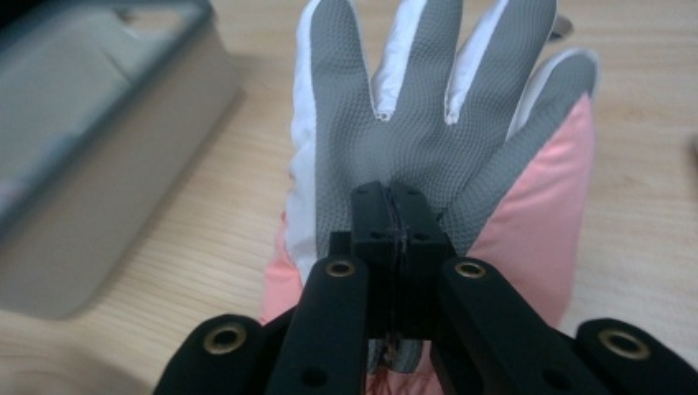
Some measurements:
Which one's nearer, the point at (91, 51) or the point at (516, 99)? The point at (516, 99)
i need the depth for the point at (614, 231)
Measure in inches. About 7.8 inches
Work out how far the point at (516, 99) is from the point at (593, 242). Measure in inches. About 4.4 inches
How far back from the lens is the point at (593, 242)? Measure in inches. About 7.7 inches
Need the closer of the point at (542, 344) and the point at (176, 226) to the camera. The point at (542, 344)
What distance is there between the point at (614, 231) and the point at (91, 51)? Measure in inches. About 19.1 inches
